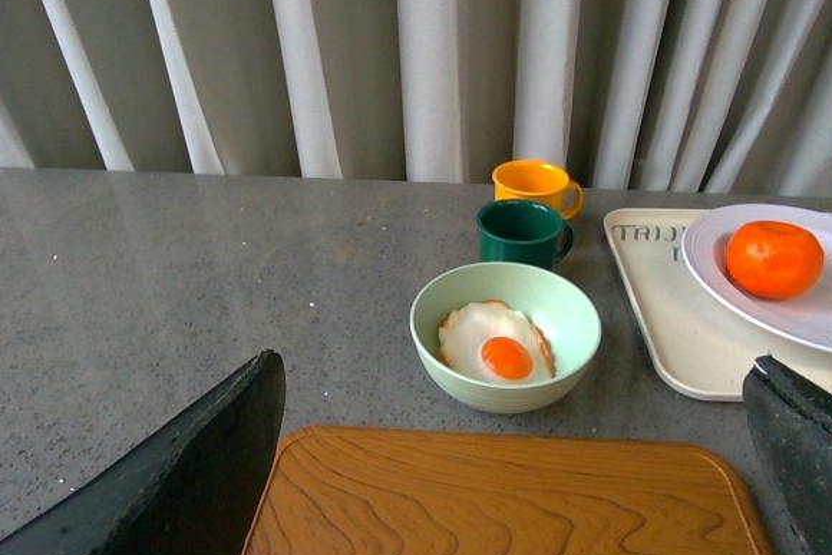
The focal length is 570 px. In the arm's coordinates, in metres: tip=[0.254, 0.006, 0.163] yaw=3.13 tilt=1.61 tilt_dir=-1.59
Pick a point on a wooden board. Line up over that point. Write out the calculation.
Wooden board: at (502, 516)
Going straight down, the gripper lands: below the picture
Error right in the picture ≈ 0.023 m
Error up in the picture ≈ 0.132 m
Picture right, in the arm's axes = (cos(yaw), sin(yaw)) = (cos(3.13), sin(3.13)) = (-1.000, 0.012)
Picture up, in the arm's axes = (-sin(yaw), cos(yaw)) = (-0.012, -1.000)
Move = error right * picture right + error up * picture up = 0.023 * (-1.000, 0.012) + 0.132 * (-0.012, -1.000) = (-0.025, -0.132) m
Goal = tip + move = (0.254, 0.006) + (-0.025, -0.132) = (0.229, -0.126) m
Length of the move = sqrt((-0.025)^2 + (-0.132)^2) = 0.134 m
Lined up before moving (within 0.02 m)? 0.134 >= 0.02, so no
